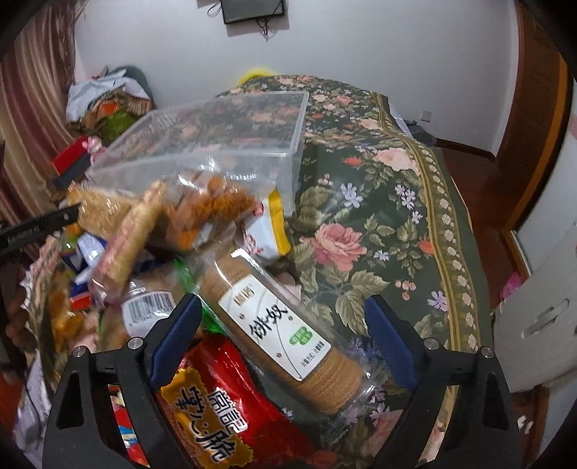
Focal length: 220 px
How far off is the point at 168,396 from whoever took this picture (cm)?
It's roughly 8.5 centimetres from the lens.
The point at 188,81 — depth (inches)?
The depth is 49.5 inches.
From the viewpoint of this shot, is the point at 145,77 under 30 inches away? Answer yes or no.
No.
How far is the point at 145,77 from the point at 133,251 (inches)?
approx 76.0 inches
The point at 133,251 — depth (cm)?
The camera is 12.3 centimetres from the point at 133,251.
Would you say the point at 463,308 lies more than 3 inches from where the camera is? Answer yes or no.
Yes.
